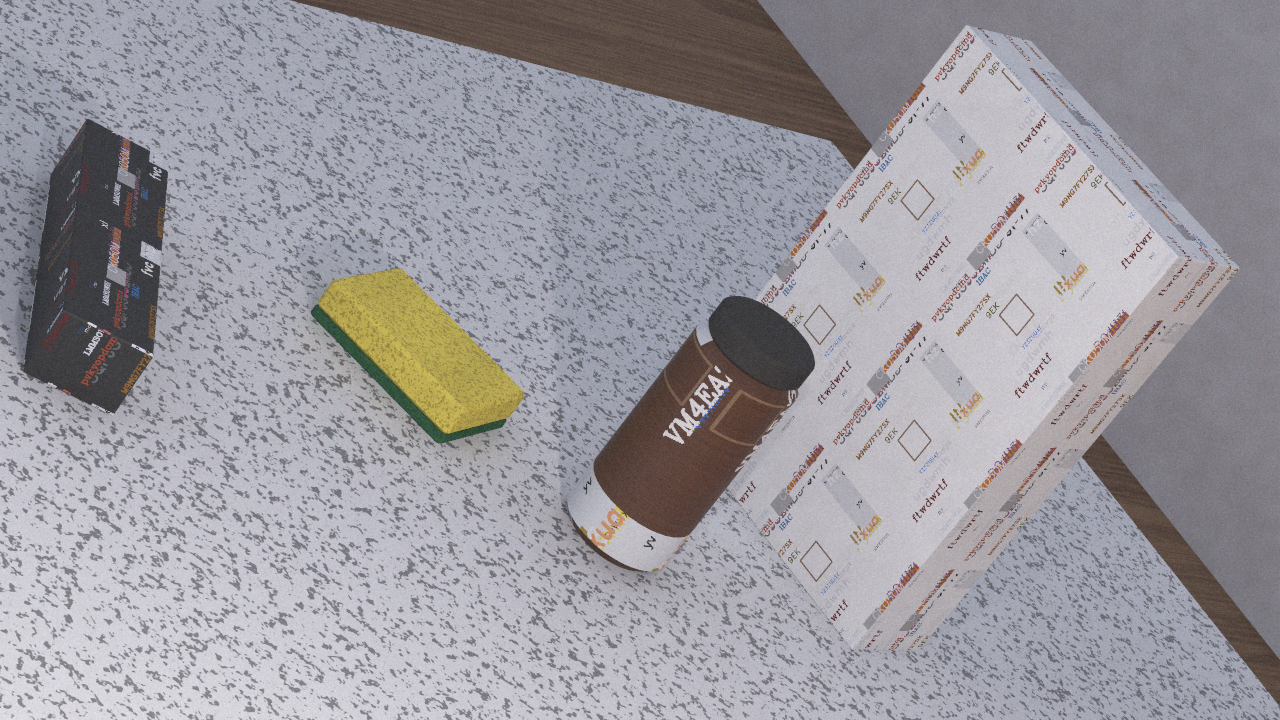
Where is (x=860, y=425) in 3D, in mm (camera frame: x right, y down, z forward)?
(116, 35, 1847)

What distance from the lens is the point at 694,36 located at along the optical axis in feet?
15.710

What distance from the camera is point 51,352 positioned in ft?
5.145

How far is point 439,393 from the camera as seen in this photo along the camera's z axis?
1744 mm

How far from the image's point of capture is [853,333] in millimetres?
1854

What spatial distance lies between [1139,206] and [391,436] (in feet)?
1.283

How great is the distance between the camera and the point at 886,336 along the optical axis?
72.44 inches

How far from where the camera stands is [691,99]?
4.597 metres

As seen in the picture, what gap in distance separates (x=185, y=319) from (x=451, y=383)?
0.464 feet

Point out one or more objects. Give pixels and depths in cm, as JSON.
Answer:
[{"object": "sponge", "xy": [418, 354], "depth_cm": 175.6}, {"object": "box", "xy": [965, 336], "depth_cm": 180.7}]

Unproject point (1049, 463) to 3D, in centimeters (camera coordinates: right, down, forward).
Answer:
(21.2, 5.4, 181.3)

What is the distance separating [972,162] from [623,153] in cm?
41.5

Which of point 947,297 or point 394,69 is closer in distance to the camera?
point 947,297

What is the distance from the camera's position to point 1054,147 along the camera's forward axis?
5.840 ft

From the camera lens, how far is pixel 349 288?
176.8 centimetres

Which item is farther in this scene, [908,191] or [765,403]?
[908,191]

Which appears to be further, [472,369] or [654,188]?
[654,188]

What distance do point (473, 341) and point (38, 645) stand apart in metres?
0.434
